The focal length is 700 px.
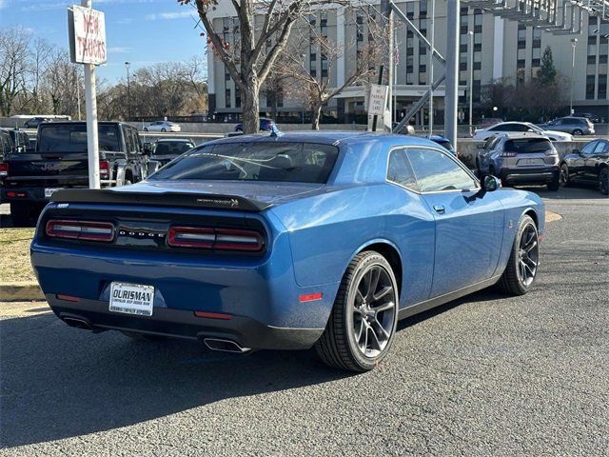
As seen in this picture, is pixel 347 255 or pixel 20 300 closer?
pixel 347 255

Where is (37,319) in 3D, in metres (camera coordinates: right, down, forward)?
(-2.44, 0.83, 6.36)

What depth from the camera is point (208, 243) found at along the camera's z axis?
409 centimetres

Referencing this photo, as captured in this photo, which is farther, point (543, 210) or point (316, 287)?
point (543, 210)

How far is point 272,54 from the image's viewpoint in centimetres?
1266

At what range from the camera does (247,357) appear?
17.0 feet

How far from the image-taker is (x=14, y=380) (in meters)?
4.73

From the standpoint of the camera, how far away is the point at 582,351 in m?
5.25

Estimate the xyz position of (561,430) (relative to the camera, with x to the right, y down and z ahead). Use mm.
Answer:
(1408, 1106, 3812)

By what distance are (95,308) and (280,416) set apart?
136 centimetres

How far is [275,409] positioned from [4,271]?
4.99 m

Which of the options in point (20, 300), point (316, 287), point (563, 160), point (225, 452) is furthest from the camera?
point (563, 160)

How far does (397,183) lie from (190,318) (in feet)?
6.62

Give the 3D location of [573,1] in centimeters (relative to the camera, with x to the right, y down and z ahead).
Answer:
(757, -639, 1964)

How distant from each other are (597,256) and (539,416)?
5866 mm

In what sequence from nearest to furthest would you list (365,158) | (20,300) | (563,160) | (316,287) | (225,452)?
(225,452) → (316,287) → (365,158) → (20,300) → (563,160)

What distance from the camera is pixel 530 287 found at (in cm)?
733

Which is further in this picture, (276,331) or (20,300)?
(20,300)

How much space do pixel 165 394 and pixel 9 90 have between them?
78.0m

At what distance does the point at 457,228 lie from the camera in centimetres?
566

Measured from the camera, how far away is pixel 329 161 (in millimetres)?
5059

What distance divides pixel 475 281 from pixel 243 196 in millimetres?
2715

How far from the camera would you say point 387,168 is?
17.3 feet
